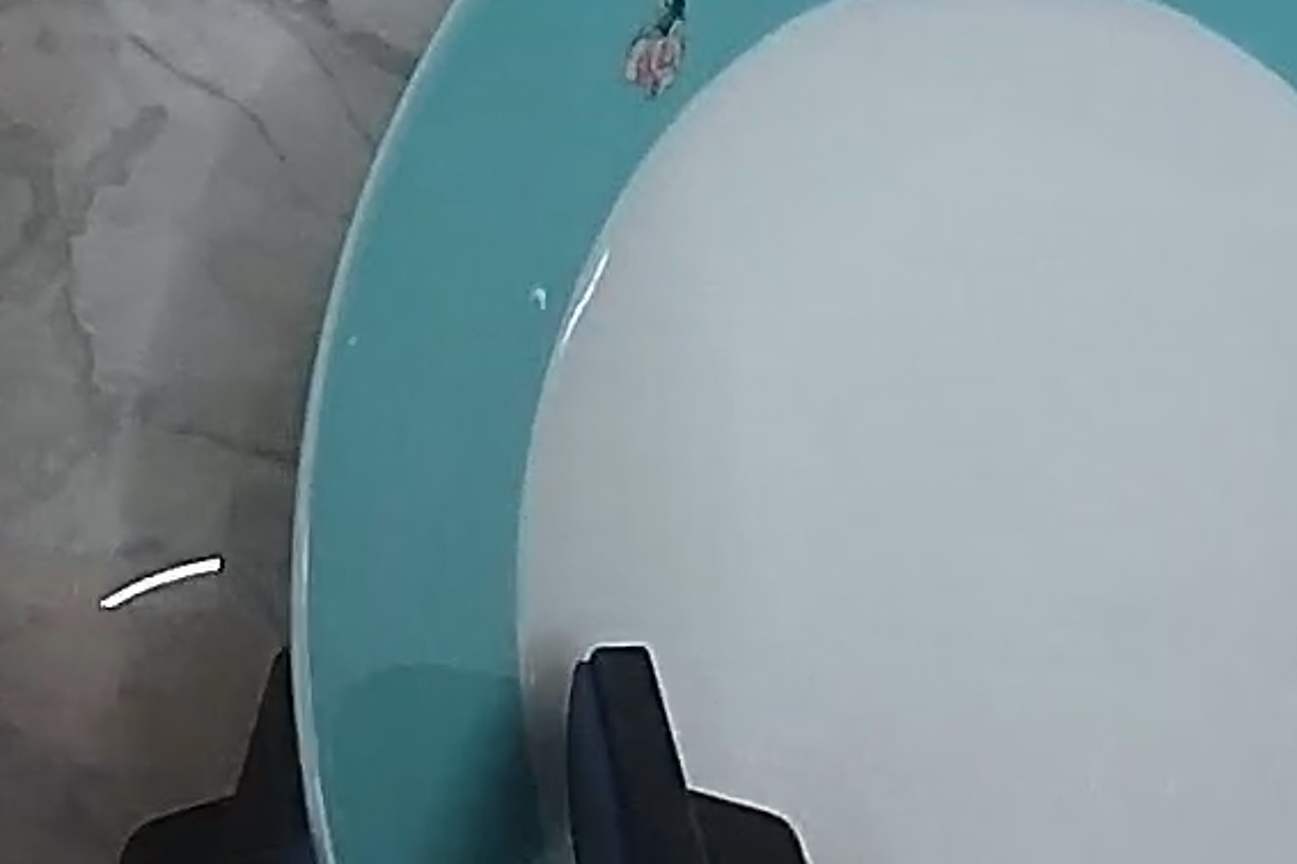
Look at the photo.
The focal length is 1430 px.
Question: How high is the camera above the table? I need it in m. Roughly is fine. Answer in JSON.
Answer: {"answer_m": 0.13}

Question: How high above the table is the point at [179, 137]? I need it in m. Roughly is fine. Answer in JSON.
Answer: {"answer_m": 0.00}

